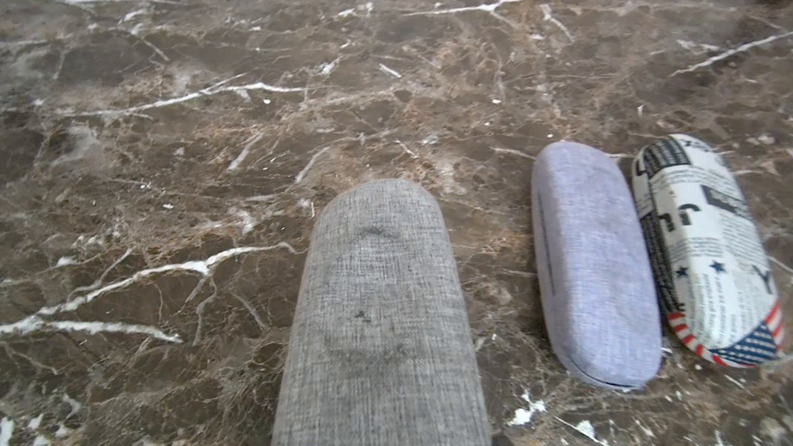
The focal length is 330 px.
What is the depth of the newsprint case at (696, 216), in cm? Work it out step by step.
True span ≈ 15.6 cm
Edges: (674, 134), (736, 367)
Span in pixels = √((736 − 674)² + (367 − 134)²) = 241 px
Distance = focal length × true span ÷ span in pixels = 330 × 15.6 ÷ 241 = 21.4 cm
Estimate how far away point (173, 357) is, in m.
0.19
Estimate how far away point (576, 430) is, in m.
0.18
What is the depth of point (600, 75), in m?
0.33
